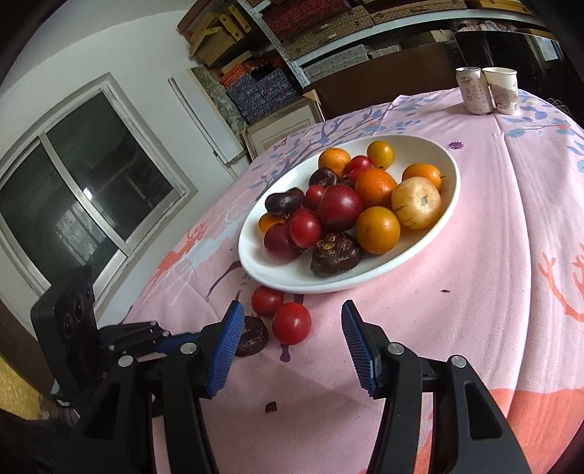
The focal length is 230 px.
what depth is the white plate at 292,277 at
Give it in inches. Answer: Looks like 8.2 in.
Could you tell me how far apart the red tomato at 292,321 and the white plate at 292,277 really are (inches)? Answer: About 2.2 in, straight-line.
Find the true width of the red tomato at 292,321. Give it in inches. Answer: It's about 1.2 in across.
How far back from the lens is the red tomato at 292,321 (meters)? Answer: Its depth is about 0.158 m.
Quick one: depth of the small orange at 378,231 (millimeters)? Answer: It's 157 mm away.
